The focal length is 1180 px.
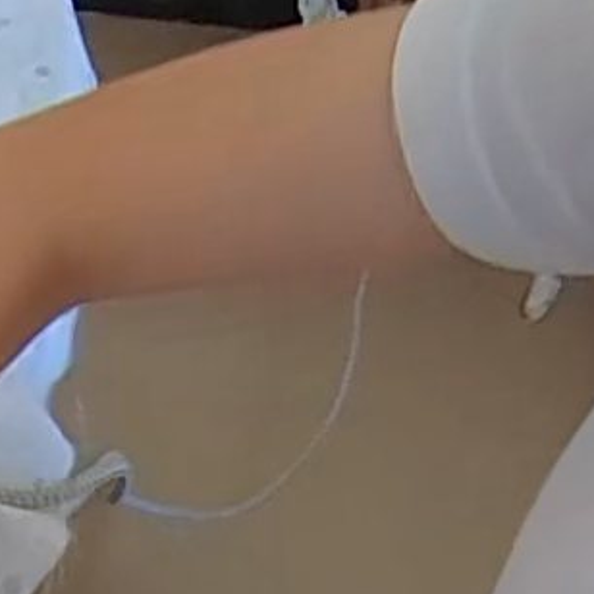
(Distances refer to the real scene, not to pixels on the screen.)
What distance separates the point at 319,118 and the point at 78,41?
366 millimetres

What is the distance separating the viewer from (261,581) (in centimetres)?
84.3

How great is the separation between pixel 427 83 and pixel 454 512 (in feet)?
1.923

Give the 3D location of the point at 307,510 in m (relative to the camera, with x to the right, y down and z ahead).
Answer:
(0.007, 0.148, 0.837)

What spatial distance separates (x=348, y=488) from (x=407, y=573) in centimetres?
7.6

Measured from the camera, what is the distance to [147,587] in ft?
2.732

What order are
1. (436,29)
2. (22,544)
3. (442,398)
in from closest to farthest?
(436,29), (22,544), (442,398)

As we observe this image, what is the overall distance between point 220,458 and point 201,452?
1.5cm

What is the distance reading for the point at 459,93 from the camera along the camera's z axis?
29.2cm

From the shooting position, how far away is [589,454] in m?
0.317

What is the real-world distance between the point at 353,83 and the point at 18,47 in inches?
14.22

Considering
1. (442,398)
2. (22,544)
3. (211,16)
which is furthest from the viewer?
(211,16)

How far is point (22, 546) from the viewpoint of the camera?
48.0 cm

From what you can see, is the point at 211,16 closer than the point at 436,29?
No

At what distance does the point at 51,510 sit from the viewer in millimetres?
491

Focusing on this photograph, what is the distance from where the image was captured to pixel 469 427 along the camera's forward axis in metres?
0.826

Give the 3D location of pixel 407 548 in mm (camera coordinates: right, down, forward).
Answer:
(78, 176, 847)

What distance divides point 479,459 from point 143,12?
89.5cm

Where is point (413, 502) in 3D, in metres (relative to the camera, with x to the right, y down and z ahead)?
(0.081, 0.143, 0.840)

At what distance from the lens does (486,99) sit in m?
0.289

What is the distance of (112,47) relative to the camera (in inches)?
60.31

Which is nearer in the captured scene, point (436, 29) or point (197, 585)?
point (436, 29)

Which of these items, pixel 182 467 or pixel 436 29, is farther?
pixel 182 467
